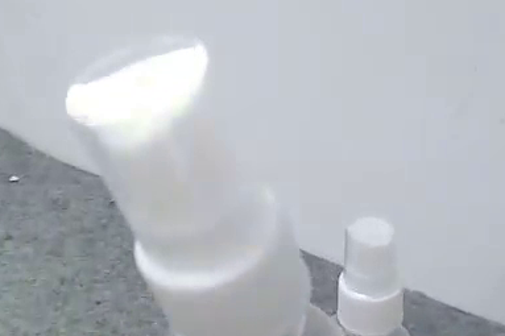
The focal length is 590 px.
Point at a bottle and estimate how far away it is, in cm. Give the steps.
Position in the image: (369, 314)
Opposite edges: (337, 304), (402, 292)
Size in pixels = √((402 - 337)² + (304 - 292)²) = 66 px
True size ≈ 2.3 cm
Distance from the camera = focal length × true size / size in pixels = 590 × 2.3 / 66 = 20.6 cm
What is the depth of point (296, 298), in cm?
8.8
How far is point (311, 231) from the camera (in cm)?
42.8
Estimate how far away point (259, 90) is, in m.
0.401
